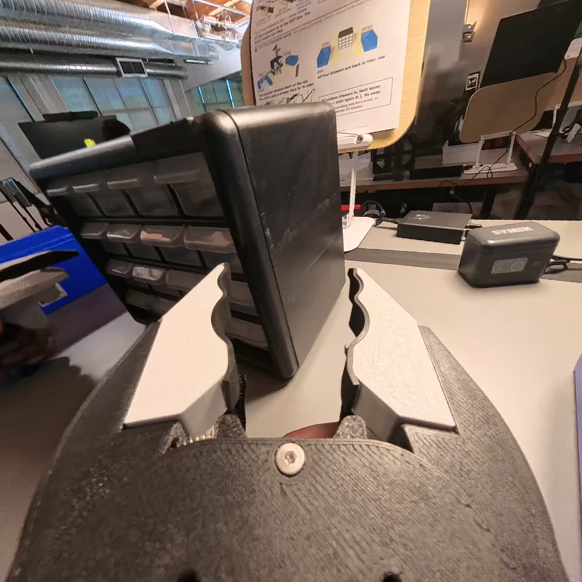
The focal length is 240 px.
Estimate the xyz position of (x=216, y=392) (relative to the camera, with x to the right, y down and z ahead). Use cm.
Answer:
(-2.1, 2.9, 6.8)

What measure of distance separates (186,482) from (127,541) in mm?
11

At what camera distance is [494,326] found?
0.25 meters

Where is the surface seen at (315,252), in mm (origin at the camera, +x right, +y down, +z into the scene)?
(23, -37, 232)

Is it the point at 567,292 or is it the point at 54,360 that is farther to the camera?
the point at 54,360

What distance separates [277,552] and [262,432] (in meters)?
0.18

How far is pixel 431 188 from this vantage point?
55.61 inches

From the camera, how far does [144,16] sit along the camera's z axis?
13.671 ft

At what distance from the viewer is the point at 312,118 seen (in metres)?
0.19

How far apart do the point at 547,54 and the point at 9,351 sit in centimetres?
187.4

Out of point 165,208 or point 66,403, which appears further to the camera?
point 66,403

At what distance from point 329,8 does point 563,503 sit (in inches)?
24.41

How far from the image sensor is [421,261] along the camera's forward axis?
36.9 centimetres

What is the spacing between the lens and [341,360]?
247 millimetres

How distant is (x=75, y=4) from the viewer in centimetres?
344.2

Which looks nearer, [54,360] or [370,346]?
[370,346]

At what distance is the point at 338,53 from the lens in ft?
1.29

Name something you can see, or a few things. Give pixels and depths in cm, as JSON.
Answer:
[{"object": "cabinet", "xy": [293, 220], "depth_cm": 18.8}, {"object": "black adapter", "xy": [431, 226], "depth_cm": 40.1}, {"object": "instruction board", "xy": [330, 56], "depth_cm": 40.0}]
